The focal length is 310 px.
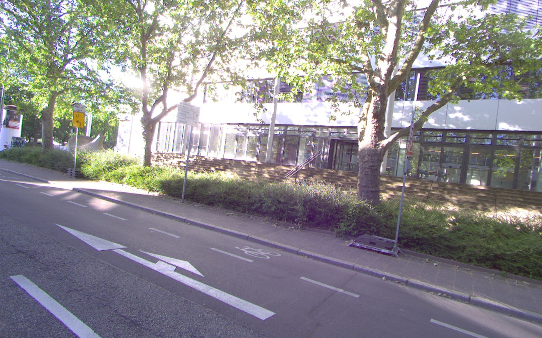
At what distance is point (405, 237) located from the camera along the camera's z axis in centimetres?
748

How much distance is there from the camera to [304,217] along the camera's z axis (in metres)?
8.76

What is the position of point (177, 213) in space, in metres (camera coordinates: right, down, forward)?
(-2.84, 1.31, 9.32)

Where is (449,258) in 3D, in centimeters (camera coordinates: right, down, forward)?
(413, 200, 699)

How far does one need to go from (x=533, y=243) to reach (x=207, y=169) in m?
17.2

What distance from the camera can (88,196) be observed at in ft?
35.7

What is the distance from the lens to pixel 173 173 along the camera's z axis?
1272 centimetres

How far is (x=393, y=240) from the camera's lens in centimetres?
758

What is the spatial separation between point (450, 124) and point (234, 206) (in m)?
14.9

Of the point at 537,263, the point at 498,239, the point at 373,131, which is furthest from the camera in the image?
the point at 373,131

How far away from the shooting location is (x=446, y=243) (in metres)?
7.07

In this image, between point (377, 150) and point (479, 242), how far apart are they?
3.20 m

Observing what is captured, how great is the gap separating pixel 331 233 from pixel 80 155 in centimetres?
1415

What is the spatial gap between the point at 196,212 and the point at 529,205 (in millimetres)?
13006

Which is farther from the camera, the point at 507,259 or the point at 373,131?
the point at 373,131

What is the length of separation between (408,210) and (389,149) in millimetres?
1764

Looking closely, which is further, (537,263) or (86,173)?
(86,173)

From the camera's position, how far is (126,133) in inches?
1418

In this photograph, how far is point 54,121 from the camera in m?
22.5

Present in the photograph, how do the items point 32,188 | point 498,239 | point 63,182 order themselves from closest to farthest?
point 498,239
point 32,188
point 63,182

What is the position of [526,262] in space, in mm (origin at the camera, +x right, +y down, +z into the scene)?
(5353, 1880, 6312)

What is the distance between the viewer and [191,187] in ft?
38.7

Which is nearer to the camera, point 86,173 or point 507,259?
point 507,259
